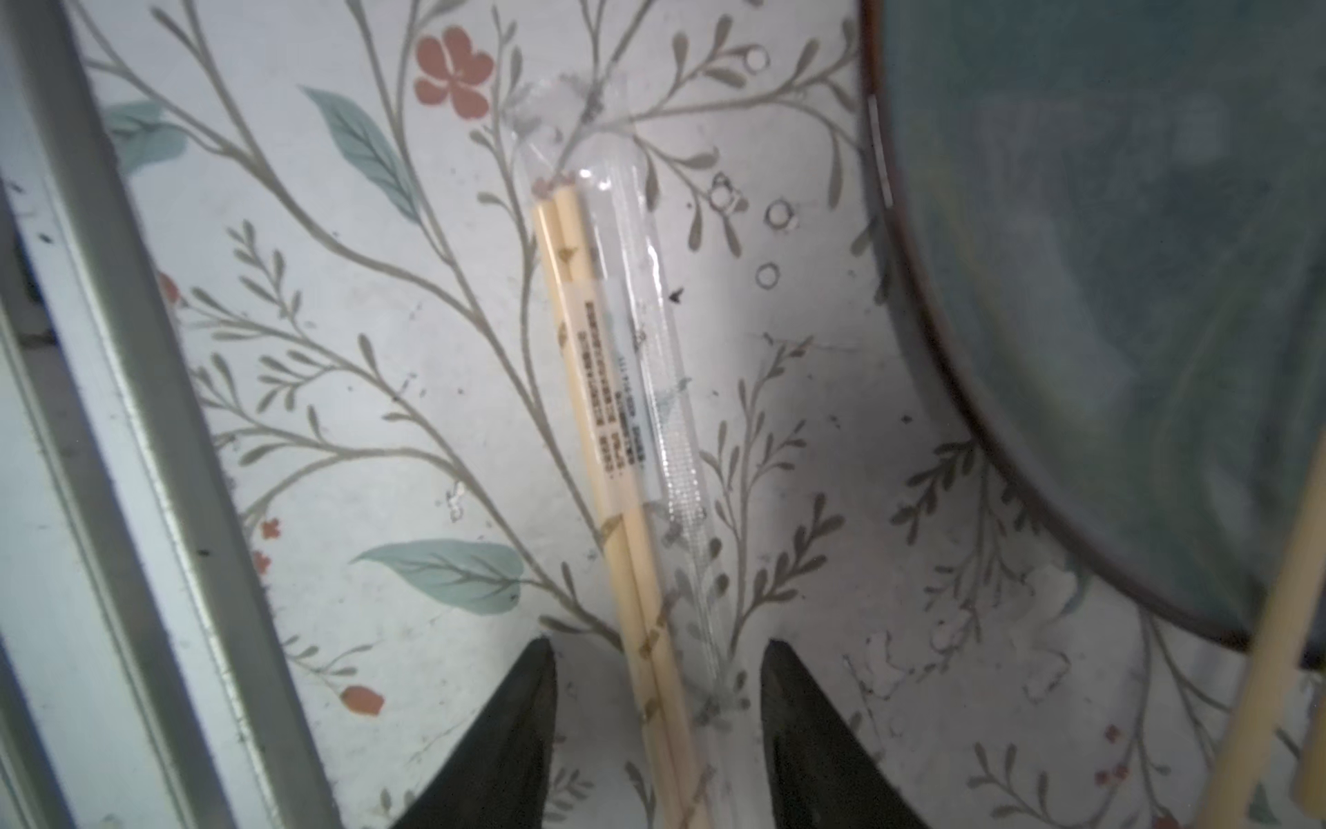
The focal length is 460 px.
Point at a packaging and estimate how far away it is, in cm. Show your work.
Location: (573, 139)
Edge pixels: (585, 467), (697, 443)
Size in pixels = sqrt((697 - 585)^2 + (467 - 443)^2) = 115 px
True size: about 2.4 cm
Depth = focal length * true size / size in pixels = 460 * 2.4 / 115 = 9.6 cm
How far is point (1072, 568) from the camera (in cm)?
10.8
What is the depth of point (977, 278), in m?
0.081
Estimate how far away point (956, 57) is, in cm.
7.7
